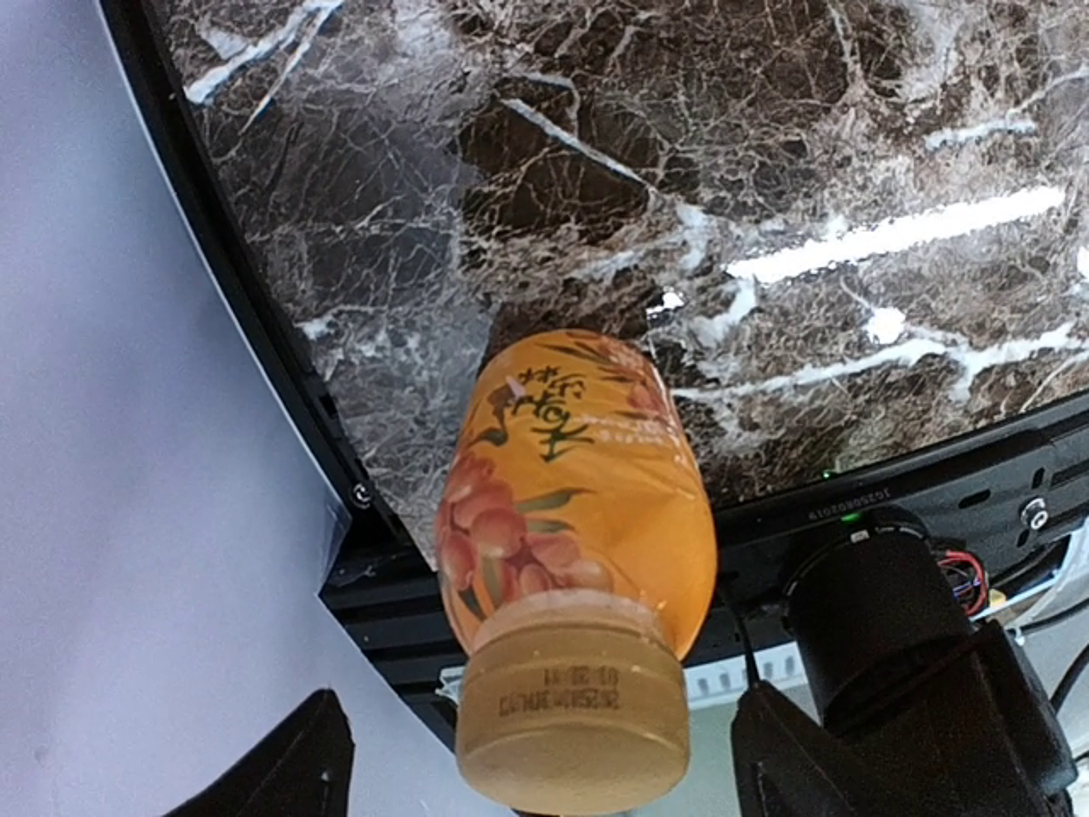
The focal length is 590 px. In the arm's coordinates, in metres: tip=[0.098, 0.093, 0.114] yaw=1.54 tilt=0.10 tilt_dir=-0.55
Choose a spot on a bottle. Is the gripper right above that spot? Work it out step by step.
Bottle: pixel (575, 552)
Going straight down, the gripper lands at: (544, 719)
Error right in the picture ≈ 0.005 m
Error up in the picture ≈ 0.023 m
Picture right, in the arm's axes = (cos(yaw), sin(yaw)) = (cos(1.54), sin(1.54)) = (0.031, 1.000)
Picture up, in the arm's axes = (-sin(yaw), cos(yaw)) = (-1.000, 0.031)
Move = error right · picture right + error up · picture up = 0.005 · (0.031, 1.000) + 0.023 · (-1.000, 0.031) = (-0.023, 0.006) m
New position = tip + move = (0.098, 0.093) + (-0.023, 0.006) = (0.075, 0.099) m
Length of the move = √((-0.023)² + 0.006²) = 0.024 m
Lined up (within 0.02 m)? 0.024 ≥ 0.02, so no
